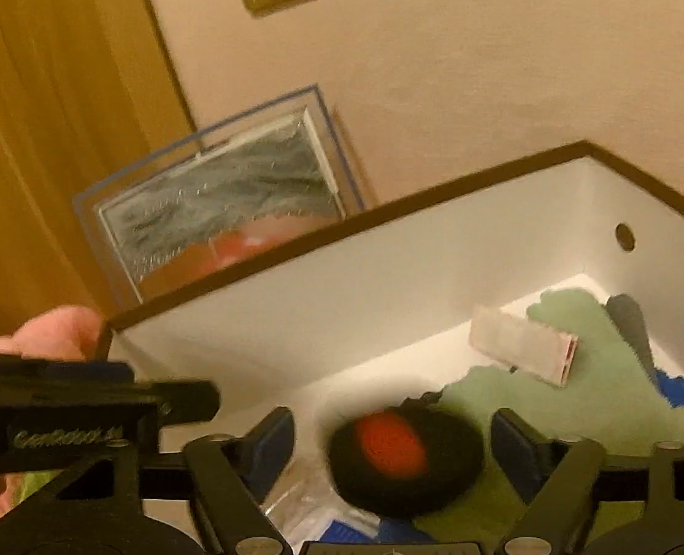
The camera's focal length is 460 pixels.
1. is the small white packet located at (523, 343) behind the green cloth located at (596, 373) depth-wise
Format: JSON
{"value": true}
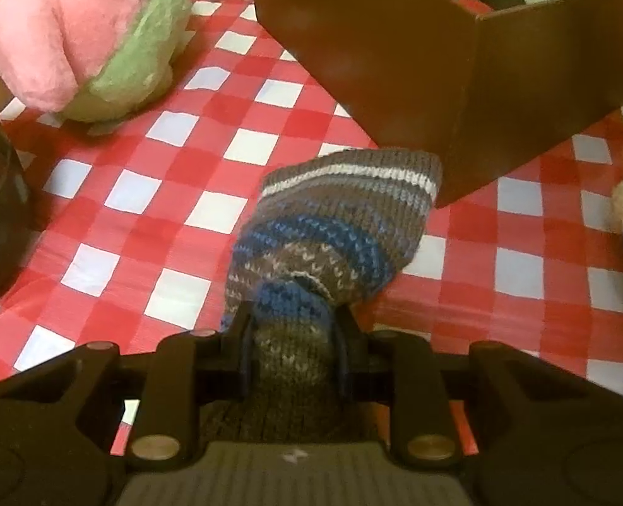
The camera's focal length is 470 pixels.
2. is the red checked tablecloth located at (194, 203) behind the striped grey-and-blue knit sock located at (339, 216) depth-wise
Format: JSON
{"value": true}
